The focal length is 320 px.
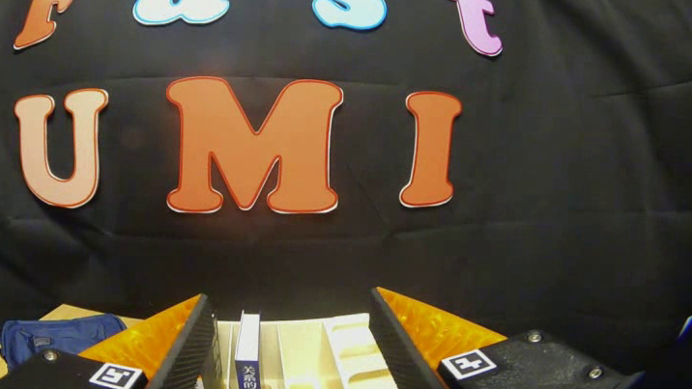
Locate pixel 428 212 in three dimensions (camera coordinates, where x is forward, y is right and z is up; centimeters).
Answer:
(74.9, 20.5, -5.4)

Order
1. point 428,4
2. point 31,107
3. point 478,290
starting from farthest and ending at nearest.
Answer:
point 478,290 > point 428,4 > point 31,107

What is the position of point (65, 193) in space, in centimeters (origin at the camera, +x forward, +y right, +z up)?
(46.7, -59.4, -1.7)

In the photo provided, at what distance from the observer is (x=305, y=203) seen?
2.073ft

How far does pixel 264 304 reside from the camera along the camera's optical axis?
2.235 ft

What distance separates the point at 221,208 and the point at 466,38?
0.799m

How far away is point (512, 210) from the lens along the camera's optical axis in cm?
82.3

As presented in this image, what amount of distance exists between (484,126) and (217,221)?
71.4 cm

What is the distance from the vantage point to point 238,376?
314 millimetres

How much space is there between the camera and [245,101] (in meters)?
0.552

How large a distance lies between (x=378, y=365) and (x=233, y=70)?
2.122ft

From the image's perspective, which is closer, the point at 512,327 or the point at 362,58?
the point at 362,58

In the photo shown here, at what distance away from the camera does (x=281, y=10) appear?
1.797 ft

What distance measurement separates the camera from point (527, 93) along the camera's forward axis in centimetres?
79.0

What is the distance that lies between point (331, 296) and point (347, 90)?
0.541m

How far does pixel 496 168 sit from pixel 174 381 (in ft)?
2.896

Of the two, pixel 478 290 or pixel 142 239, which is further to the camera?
pixel 478 290

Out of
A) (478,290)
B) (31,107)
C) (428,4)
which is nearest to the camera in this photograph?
(31,107)

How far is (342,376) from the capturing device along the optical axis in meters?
0.372

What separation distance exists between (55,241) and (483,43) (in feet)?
4.160

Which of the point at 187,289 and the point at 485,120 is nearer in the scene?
the point at 187,289

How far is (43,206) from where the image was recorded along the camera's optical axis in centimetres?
45.2

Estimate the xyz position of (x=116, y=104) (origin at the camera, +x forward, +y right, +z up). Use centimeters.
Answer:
(46.7, -44.8, 19.8)
